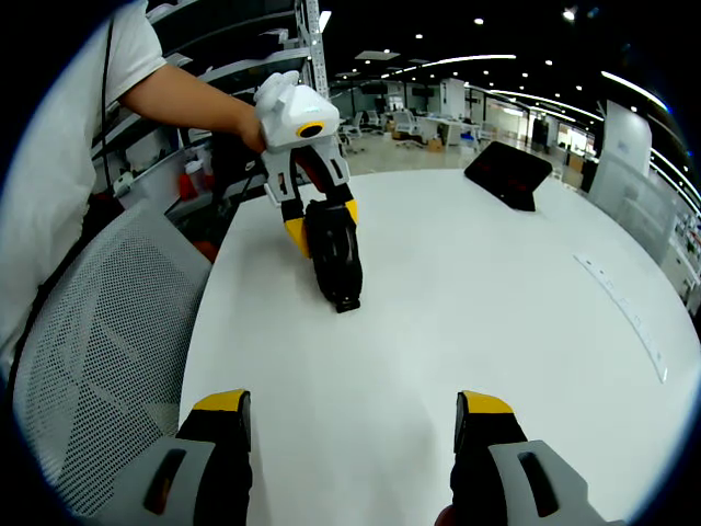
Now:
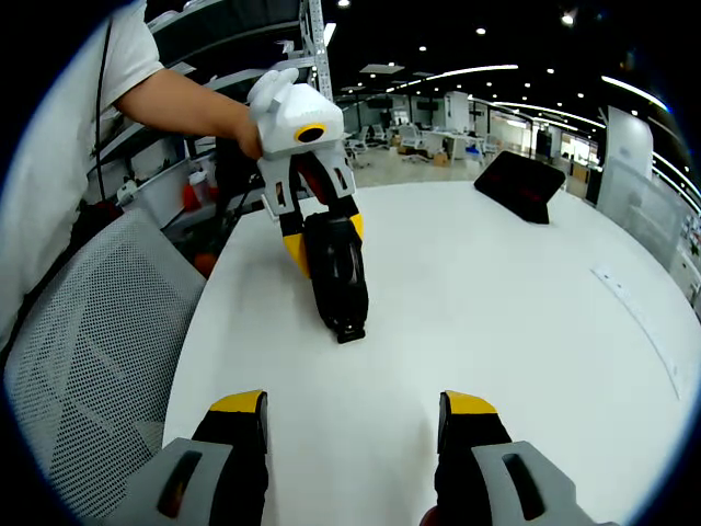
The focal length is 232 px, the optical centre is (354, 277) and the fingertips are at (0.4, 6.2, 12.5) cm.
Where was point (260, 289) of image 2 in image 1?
[262, 270]
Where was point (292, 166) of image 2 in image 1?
[293, 158]
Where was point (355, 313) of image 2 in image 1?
[351, 287]
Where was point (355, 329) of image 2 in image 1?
[351, 300]
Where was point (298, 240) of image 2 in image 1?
[300, 224]
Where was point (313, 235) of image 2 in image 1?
[316, 220]
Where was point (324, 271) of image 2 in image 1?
[324, 251]
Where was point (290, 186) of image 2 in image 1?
[291, 176]
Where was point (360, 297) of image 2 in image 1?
[356, 273]
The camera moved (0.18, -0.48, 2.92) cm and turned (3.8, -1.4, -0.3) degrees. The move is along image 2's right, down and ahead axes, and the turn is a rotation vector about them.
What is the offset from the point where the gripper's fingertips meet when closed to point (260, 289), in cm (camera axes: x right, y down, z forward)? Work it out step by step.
In image 1: (262, 270)
Lens distortion: small
Corrected for the turn = (262, 270) rotated by (-3.8, 1.4, 0.3) degrees = (268, 285)
Disparity in x = 268 - 260 = 8 px, too small to triangulate
Estimated depth ~ 27.0 cm
Right of the camera ~ -11.6 cm
Down from the camera ~ 1.5 cm
From the fingertips = (right, down, depth) - fingertips = (-11.6, 1.5, 27.0) - (0.4, 6.2, 12.5) = (-12.0, -4.7, 14.5) cm
Would closing now pinch that exact spot? no
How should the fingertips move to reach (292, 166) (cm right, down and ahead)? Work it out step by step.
In image 1: (293, 158)
Lens distortion: too large to triangulate
Estimated depth ~ 21.8 cm
Right of the camera ~ -6.4 cm
Down from the camera ~ -11.8 cm
From the fingertips = (right, down, depth) - fingertips = (-6.4, -11.8, 21.8) - (0.4, 6.2, 12.5) = (-6.8, -18.0, 9.3) cm
Would closing now pinch that exact spot? no
